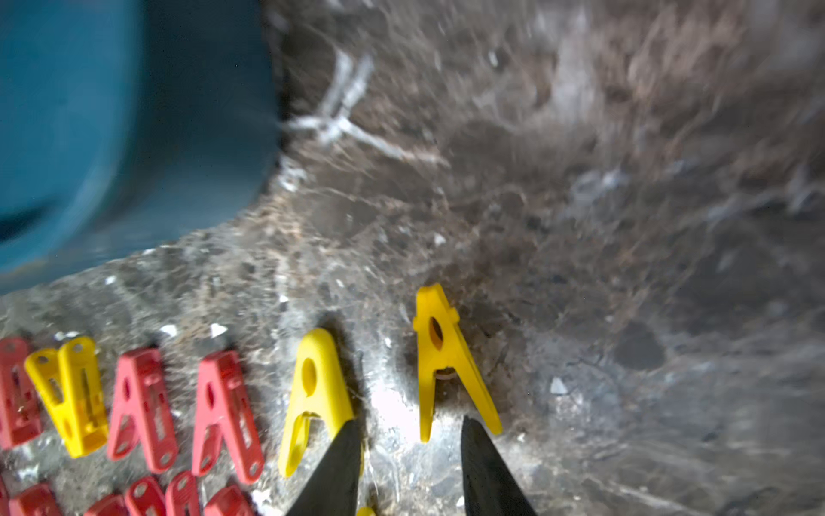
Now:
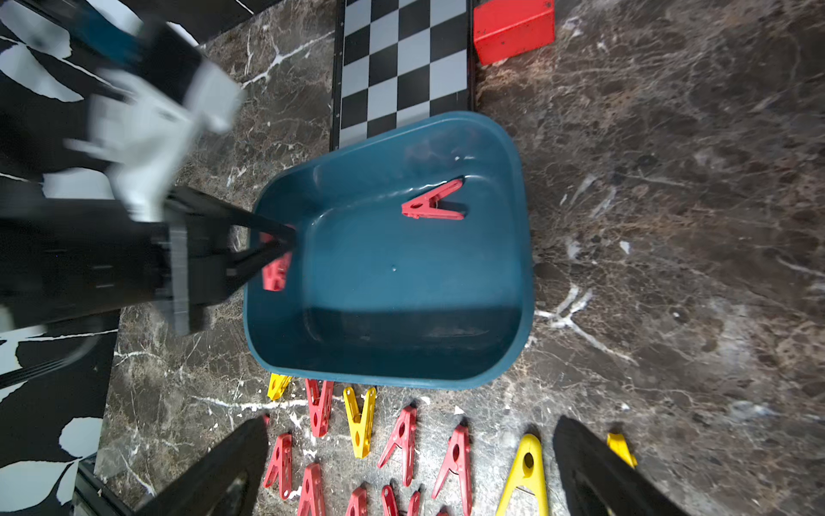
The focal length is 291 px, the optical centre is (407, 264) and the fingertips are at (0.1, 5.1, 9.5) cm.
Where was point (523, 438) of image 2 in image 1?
[305, 339]
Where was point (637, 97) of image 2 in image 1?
out of view
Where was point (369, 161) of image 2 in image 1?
out of view
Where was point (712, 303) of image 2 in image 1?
[540, 23]
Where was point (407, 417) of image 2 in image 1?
[130, 366]
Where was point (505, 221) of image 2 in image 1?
out of view
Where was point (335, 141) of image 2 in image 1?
out of view
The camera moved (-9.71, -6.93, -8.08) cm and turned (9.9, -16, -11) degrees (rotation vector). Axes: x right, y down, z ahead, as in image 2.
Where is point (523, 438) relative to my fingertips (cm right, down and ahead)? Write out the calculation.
Match in image 1: (305, 339)
Lens distortion: small
With the camera's turn undone = (305, 339) rotated by (-9.9, 16, 11) degrees = (370, 375)
Disparity in x = 370 - 523 = -153 px
Pixels from centre = 370 - 407 = -37 px
Depth = (focal length * move right - pixels from centre * move ahead) / disparity = (291 * (-9.71) - (-37) * (-8.08)) / (-153) = (-2825.61 - 298.96) / (-153) = -3124.57 / (-153) = 20.4 cm
Right of the camera ~ 8.2 cm
Down from the camera ~ 11.3 cm
Offset = (right, down, depth) - fingertips = (8.2, 11.3, 20.4) - (0.1, 5.1, 9.5) = (8.1, 6.2, 10.9) cm
Between the fingers? no
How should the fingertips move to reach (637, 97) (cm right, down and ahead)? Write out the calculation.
Match in image 1: out of view, so can't triangulate
Depth ~ 20.2 cm
Right of the camera ~ 16.0 cm
Down from the camera ~ -10.9 cm
Offset = (right, down, depth) - fingertips = (16.0, -10.9, 20.2) - (0.1, 5.1, 9.5) = (15.9, -16.0, 10.7) cm
Between the fingers? no
